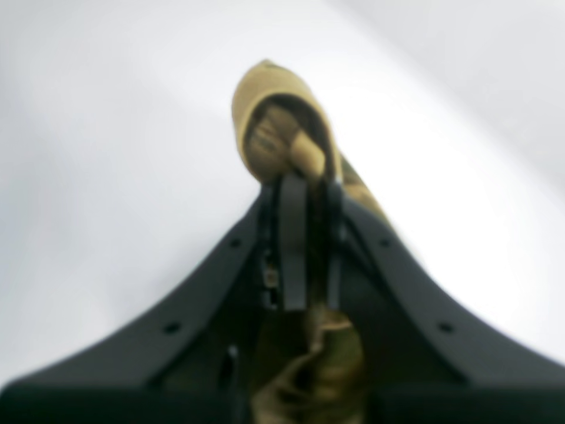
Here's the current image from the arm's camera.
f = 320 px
how far behind point [105, 178], depth-wise, is point [150, 90]? Use a full sentence.
Relative to the camera, point [150, 90] is deeper than point [105, 178] by 5.4 cm.
Along the camera's viewing axis, how much farther is point [182, 27] than point [198, 149]? Use a full sentence.
Point [182, 27] is farther from the camera than point [198, 149] by 7.1 cm.
Which is the more faraway one, point [176, 312] or point [63, 295]? Use a full sentence.
Of point [176, 312] and point [63, 295], the camera is farther from point [63, 295].
What distance separates point [475, 100] from the camera? Tell me briefly.
Along the camera's viewing axis, point [475, 100] is 47.9 cm out.
